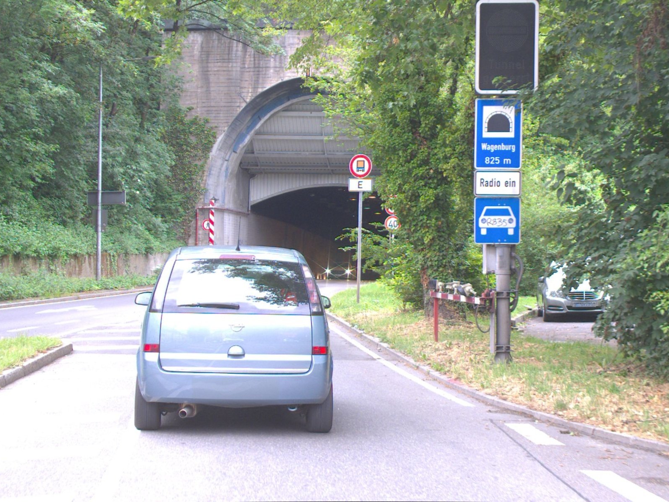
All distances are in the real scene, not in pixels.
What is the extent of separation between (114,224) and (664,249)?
39713 mm

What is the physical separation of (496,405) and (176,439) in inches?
181

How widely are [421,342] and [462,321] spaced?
110 inches

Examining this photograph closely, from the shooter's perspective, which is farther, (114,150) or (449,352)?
(114,150)

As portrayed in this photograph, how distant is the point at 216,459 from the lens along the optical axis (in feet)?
34.9

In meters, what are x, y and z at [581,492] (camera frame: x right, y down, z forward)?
(1.68, 1.63, 9.70)

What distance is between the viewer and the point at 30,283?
40016 mm

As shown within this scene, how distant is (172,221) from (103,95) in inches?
675

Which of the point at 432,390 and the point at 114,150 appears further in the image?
the point at 114,150

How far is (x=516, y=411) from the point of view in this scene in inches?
579

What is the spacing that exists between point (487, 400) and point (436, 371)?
9.62 feet

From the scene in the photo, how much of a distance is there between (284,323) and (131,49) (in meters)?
44.1

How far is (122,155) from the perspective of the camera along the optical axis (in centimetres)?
5797

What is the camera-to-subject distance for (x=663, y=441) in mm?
12091

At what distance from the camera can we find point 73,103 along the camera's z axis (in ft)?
164

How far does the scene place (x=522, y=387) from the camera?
16.0m

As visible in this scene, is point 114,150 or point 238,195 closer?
point 114,150

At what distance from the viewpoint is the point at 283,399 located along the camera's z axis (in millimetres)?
11196

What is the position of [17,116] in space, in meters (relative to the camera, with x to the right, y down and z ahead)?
(-10.37, -4.39, 46.99)

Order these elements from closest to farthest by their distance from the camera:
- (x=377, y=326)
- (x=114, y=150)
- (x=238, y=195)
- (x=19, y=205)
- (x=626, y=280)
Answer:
(x=626, y=280) → (x=377, y=326) → (x=19, y=205) → (x=114, y=150) → (x=238, y=195)

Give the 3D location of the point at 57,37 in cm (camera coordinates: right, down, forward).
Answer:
(-856, -656, 4435)

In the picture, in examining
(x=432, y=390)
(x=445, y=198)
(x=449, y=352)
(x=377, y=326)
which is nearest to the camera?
(x=432, y=390)

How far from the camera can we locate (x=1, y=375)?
51.1ft
